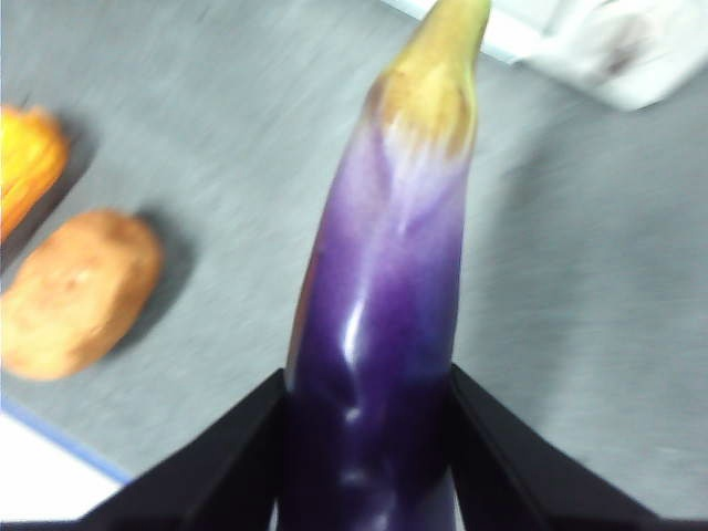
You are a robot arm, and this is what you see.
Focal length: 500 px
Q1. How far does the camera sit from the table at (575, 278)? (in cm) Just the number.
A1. 28.7

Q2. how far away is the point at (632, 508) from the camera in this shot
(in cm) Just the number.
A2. 6.6

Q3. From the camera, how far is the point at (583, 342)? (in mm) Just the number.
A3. 282

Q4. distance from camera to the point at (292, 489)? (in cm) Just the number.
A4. 9.4

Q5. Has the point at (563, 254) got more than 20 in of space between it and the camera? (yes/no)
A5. No

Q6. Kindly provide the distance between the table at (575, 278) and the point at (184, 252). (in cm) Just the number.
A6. 22.8

